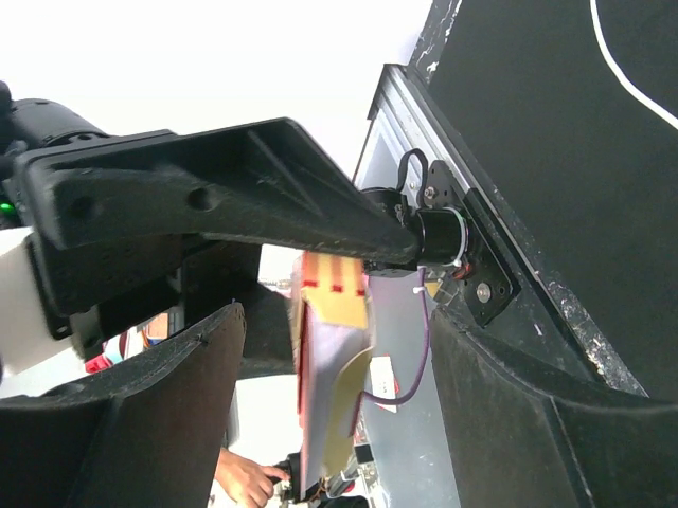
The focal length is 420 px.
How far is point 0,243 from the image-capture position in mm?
132

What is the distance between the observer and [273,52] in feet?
1.863

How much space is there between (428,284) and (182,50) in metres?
0.442

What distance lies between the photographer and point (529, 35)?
360 millimetres

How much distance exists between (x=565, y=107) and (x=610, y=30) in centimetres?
5.7

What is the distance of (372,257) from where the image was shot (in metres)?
0.154

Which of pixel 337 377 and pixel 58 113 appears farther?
pixel 58 113

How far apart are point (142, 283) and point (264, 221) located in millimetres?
62

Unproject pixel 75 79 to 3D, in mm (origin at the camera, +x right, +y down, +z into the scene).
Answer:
(-346, -234, 538)

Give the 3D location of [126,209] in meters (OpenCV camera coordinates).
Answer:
(-0.063, -0.015, 0.122)

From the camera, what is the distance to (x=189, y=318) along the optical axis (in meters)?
0.193

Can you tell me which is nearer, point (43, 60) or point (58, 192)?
point (58, 192)

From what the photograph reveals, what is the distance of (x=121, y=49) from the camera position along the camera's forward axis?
0.522 meters

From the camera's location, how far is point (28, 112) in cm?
19.4

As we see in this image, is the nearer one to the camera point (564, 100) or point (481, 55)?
point (564, 100)

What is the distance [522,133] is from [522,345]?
193 mm

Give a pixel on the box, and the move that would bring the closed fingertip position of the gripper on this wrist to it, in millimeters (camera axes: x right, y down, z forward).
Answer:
(328,369), offset (-2, 16, -18)

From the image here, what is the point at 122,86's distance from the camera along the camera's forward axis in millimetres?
559
